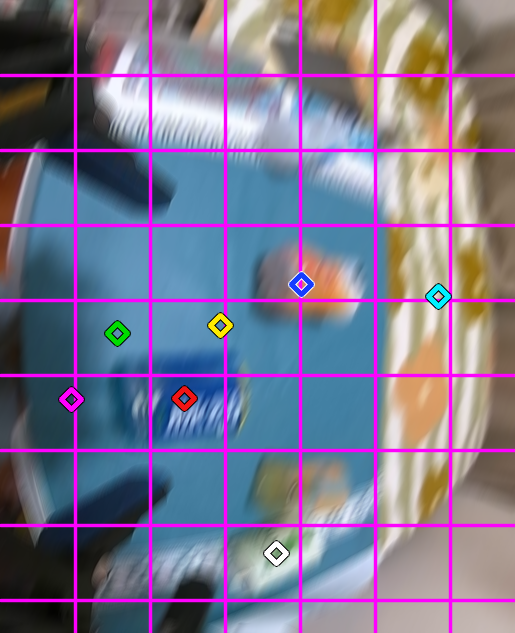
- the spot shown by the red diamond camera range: 187 millimetres
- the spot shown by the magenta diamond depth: 202 millimetres
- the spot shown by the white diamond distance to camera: 229 millimetres
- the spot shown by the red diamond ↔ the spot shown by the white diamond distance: 188 millimetres
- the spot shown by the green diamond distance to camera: 224 millimetres
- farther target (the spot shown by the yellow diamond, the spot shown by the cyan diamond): the spot shown by the cyan diamond
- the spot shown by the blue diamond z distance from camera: 241 millimetres
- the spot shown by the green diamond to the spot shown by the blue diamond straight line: 149 millimetres
